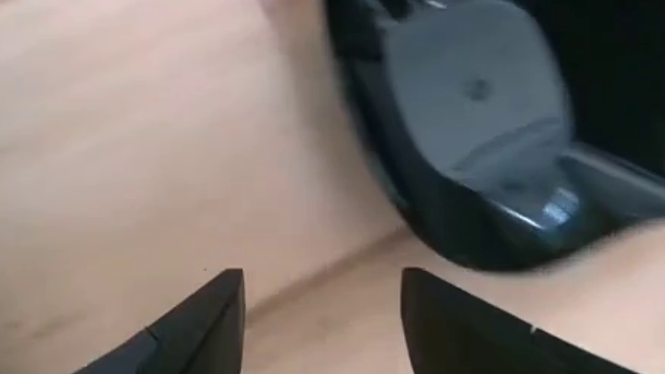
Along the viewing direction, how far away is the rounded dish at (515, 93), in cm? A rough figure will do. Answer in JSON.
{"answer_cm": 13}
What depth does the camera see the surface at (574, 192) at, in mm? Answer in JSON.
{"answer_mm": 125}
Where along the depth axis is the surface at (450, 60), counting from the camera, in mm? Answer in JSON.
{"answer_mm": 127}
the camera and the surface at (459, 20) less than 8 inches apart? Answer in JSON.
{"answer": true}
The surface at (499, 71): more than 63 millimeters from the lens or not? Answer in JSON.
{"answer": true}
